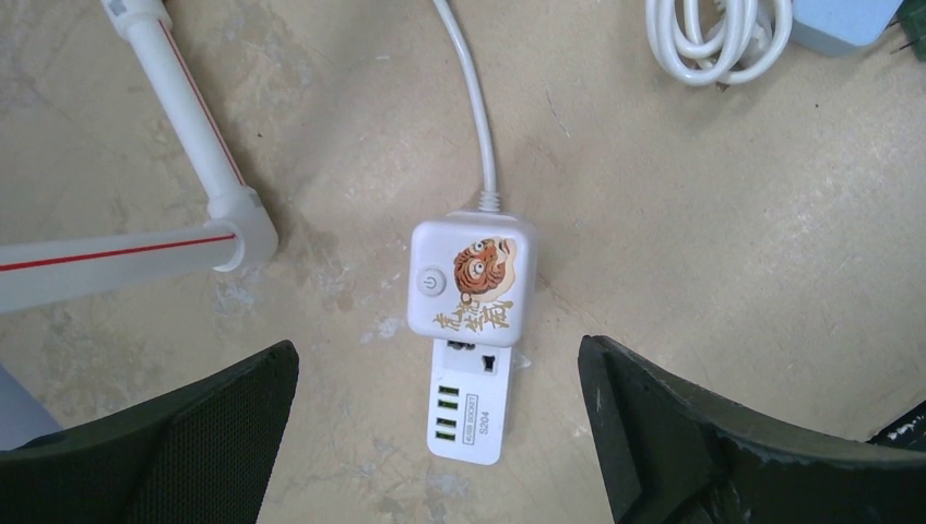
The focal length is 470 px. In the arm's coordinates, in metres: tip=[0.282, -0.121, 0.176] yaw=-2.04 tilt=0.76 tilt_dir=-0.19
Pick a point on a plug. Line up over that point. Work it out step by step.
Plug: at (474, 248)
Where the gripper would land: (488, 302)
Gap right in the image ~ -0.007 m
Gap up in the image ~ 0.025 m
Image right, in the arm's axes = (cos(yaw), sin(yaw)) = (cos(-2.04), sin(-2.04)) = (-0.452, -0.892)
Image up, in the arm's axes = (-sin(yaw), cos(yaw)) = (0.892, -0.452)
Move = gap right * image right + gap up * image up = -0.007 * (-0.452, -0.892) + 0.025 * (0.892, -0.452) = (0.025, -0.005) m
New position = tip + move = (0.282, -0.121) + (0.025, -0.005) = (0.307, -0.126) m
Distance to move = sqrt(0.025**2 + (-0.005)**2) = 0.025 m
Lined up already (within 0.02 m)? 0.025 >= 0.02, so no
